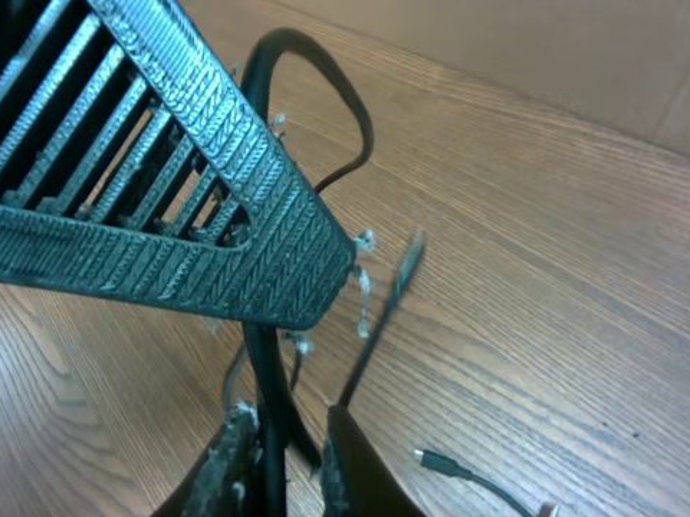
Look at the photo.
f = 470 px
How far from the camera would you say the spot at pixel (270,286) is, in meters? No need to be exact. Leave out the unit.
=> 0.07
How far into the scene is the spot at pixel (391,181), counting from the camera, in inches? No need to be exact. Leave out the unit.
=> 19
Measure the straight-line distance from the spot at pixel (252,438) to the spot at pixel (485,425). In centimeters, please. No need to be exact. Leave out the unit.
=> 32
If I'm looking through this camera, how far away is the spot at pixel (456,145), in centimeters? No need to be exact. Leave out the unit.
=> 50
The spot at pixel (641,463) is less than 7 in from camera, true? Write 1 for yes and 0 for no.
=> 0
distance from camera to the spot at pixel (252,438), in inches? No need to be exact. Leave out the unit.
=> 3
